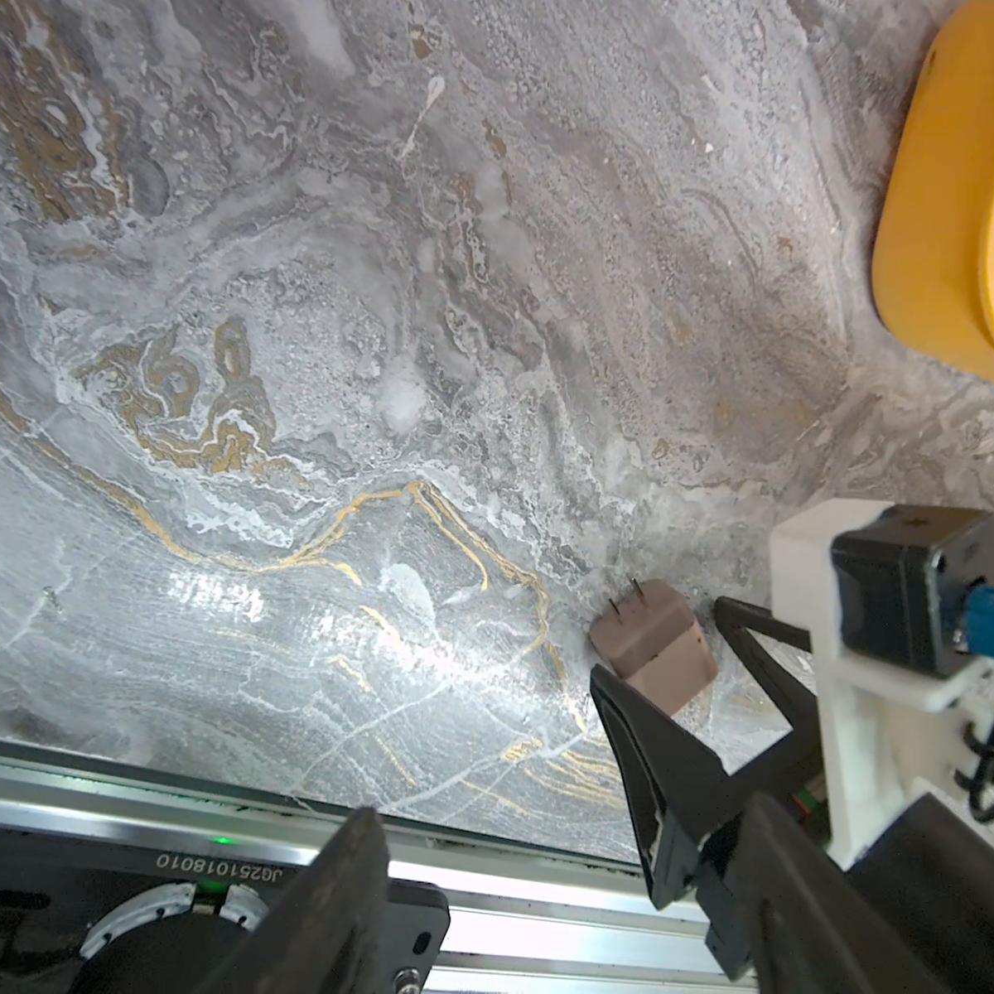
Operator: Work out where to send the fingers, relative to themselves, to reach the black plate at pixel (41,867). A rough figure will do.
Robot: left: 18 cm, down: 10 cm and forward: 6 cm
